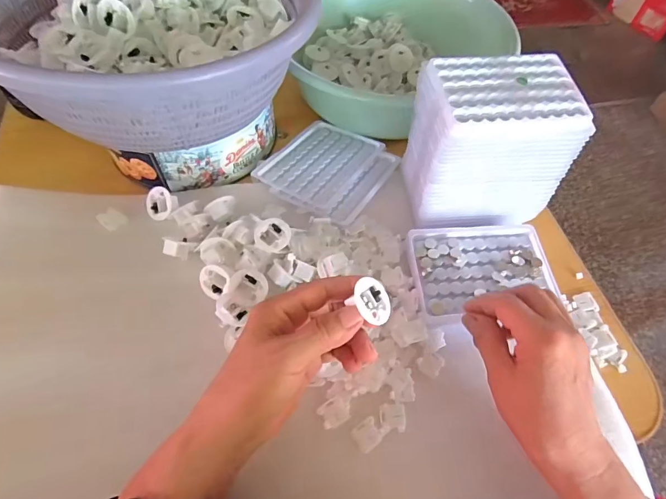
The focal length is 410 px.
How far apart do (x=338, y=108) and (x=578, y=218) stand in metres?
1.250

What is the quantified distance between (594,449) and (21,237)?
0.464 metres

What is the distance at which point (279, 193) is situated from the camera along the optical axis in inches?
17.07

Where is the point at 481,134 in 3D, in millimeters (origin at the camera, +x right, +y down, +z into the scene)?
(119, -91, 316)

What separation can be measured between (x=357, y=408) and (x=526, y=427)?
5.02 inches

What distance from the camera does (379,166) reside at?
0.468 metres

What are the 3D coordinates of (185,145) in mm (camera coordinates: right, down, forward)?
(-124, -89, 360)

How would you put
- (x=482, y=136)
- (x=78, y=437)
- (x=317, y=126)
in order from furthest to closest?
(x=317, y=126)
(x=78, y=437)
(x=482, y=136)

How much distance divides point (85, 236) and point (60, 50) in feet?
0.520

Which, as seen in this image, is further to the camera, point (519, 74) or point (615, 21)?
point (615, 21)

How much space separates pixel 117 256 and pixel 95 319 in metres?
0.062

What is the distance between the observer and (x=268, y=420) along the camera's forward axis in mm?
260

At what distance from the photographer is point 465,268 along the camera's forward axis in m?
0.372

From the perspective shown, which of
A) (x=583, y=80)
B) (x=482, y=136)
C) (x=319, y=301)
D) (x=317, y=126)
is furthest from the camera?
(x=583, y=80)

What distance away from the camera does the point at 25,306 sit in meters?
0.359

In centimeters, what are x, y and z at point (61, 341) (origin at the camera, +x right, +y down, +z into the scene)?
(-23.3, 8.0, 37.6)

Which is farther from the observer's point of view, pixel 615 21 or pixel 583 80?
pixel 583 80

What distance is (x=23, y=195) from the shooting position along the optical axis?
38.2 centimetres

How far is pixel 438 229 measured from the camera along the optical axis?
1.309 feet

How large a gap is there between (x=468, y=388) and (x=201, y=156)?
333 mm

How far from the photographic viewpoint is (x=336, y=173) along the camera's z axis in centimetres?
45.0

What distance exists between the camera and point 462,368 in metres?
0.341

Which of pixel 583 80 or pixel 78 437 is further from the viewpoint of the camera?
pixel 583 80
